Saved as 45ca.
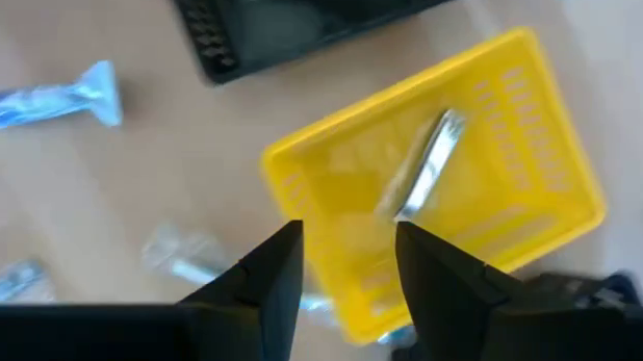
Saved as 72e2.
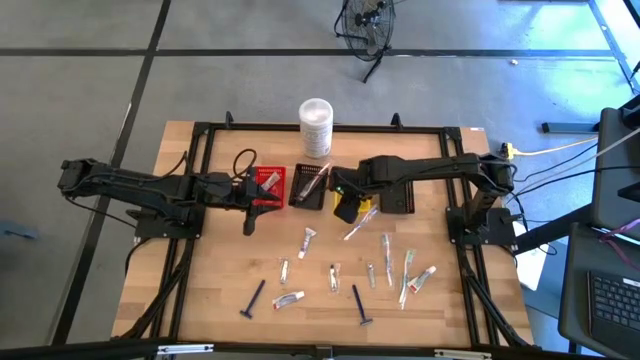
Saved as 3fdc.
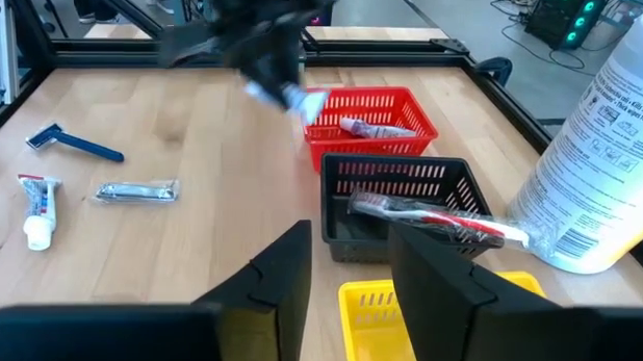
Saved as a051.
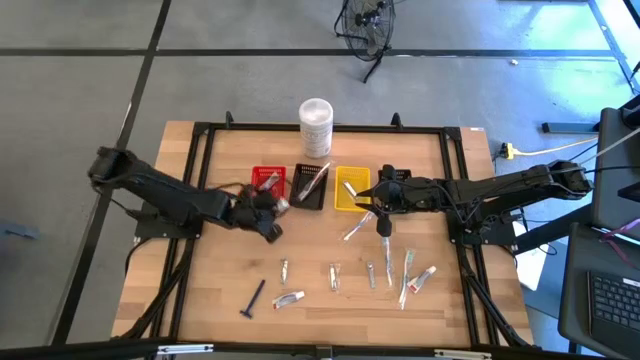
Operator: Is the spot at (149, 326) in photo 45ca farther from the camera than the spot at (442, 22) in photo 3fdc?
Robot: no
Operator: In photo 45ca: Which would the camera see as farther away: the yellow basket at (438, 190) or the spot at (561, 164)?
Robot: the yellow basket at (438, 190)
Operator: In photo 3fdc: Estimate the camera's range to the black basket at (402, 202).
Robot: 0.334 metres
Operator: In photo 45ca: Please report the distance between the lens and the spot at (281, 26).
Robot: 0.213 metres
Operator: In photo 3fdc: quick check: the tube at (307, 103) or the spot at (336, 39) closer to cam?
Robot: the tube at (307, 103)
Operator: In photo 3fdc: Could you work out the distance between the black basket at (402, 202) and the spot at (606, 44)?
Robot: 4.035 metres
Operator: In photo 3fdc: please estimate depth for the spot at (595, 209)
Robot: 0.279 metres
